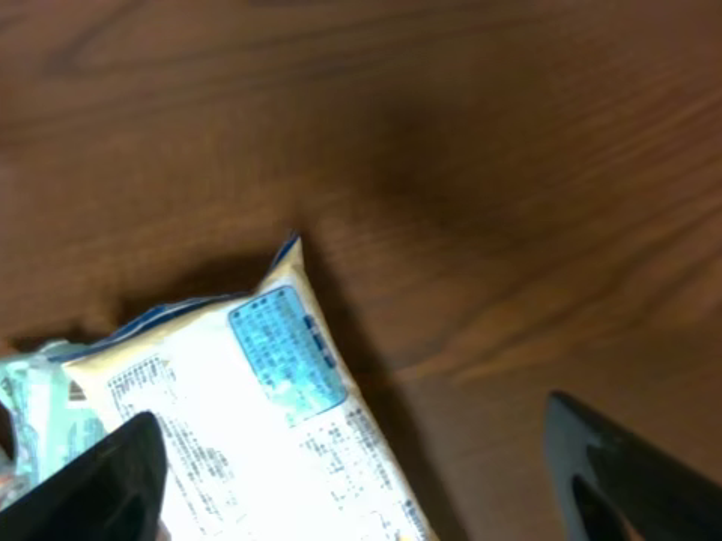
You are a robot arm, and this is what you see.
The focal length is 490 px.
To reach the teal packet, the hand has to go left.
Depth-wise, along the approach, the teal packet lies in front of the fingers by 114 millimeters.
